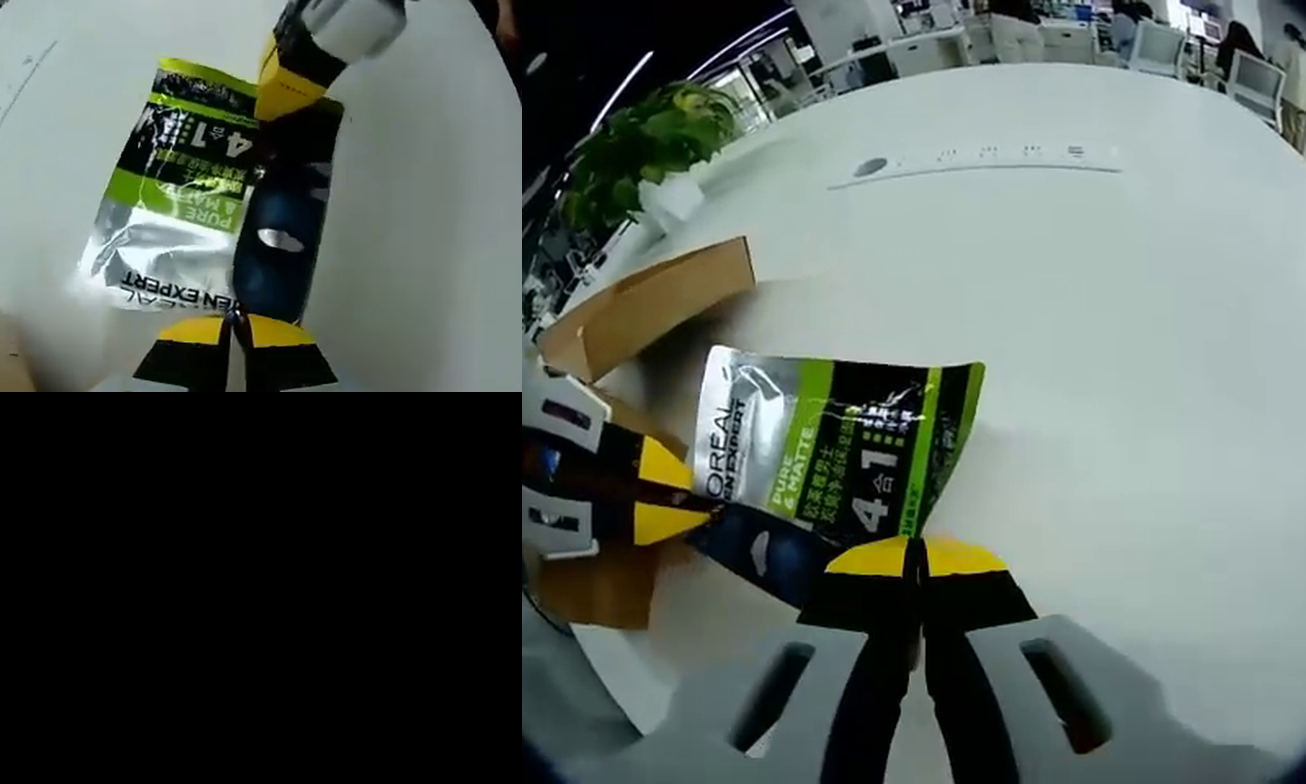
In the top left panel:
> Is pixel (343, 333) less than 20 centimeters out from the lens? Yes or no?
yes
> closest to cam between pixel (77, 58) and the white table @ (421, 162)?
Closer: the white table @ (421, 162)
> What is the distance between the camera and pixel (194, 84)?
I'd estimate 15.5 centimeters.
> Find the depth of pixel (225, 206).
About 15.0 centimeters.
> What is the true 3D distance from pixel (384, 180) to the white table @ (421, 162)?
That's roughly 3.5 centimeters.
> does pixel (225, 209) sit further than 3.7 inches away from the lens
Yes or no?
yes
